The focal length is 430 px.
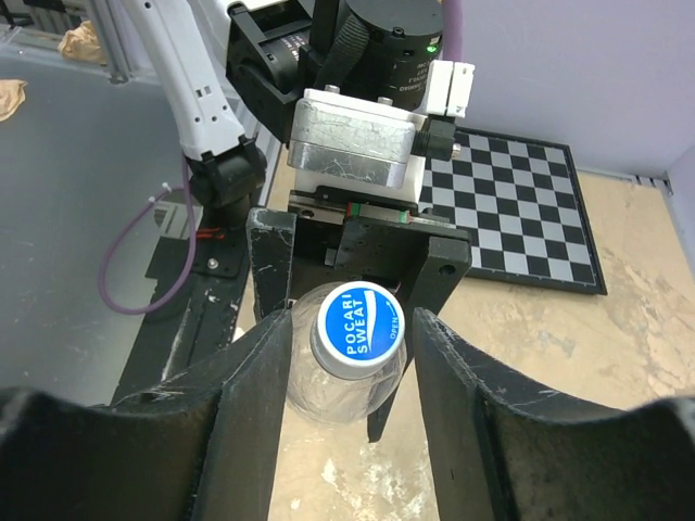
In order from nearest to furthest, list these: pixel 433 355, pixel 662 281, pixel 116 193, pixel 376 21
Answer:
pixel 433 355 < pixel 376 21 < pixel 116 193 < pixel 662 281

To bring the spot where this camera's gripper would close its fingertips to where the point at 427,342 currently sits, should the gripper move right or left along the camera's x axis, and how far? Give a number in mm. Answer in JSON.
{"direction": "right", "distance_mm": 21}

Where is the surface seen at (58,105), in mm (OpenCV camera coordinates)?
(-480, -260, 679)

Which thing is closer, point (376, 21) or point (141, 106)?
point (376, 21)

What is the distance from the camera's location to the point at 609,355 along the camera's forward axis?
597mm

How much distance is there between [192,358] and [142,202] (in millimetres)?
252

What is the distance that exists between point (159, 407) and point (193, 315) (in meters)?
0.503

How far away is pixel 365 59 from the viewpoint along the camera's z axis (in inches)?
8.05

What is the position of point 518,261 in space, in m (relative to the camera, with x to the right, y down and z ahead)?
(0.241, -0.009, 0.632)

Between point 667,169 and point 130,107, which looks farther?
point 667,169

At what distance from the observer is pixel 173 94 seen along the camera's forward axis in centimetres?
44.3

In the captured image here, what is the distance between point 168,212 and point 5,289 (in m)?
0.213

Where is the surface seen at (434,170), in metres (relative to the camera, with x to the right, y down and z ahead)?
(0.130, -0.159, 0.705)

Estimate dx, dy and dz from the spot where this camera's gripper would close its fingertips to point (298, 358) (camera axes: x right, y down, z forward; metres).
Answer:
(-0.025, 0.023, 0.042)

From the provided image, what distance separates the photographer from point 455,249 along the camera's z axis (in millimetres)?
196

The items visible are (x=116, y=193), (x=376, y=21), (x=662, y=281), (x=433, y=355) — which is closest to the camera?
(x=433, y=355)

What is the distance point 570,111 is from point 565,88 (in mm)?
51

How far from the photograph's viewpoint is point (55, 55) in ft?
2.419

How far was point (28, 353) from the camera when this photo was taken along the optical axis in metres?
0.483

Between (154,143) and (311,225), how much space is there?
1.842 feet

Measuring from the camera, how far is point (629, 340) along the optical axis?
24.20 inches

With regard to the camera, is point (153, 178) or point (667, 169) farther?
point (667, 169)

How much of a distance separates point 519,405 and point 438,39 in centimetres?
18.1

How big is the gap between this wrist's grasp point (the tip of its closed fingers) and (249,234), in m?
0.068

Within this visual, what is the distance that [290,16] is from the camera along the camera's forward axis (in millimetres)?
283

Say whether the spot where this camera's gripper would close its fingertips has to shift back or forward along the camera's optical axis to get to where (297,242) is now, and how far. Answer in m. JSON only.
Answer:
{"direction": "forward", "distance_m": 0.081}

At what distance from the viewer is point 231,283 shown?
566 mm
